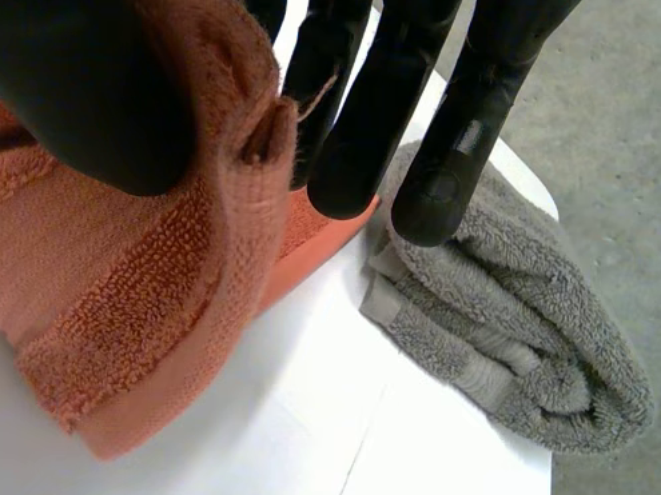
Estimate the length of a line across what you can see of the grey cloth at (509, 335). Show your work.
Real size ≈ 9.4 cm
Endpoints: (462, 391), (573, 261)
Apparent size = √((573 - 462)² + (391 - 261)²) = 171 px
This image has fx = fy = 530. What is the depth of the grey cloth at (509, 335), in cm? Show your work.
Depth = focal length × real size / apparent size = 530 × 9.4 / 171 = 29.1 cm
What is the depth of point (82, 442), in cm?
17.7
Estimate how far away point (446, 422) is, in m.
0.289
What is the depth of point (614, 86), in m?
0.580
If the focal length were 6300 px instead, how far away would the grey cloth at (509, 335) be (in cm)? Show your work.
Depth = focal length × real size / apparent size = 6300 × 9.4 / 171 = 346.3 cm
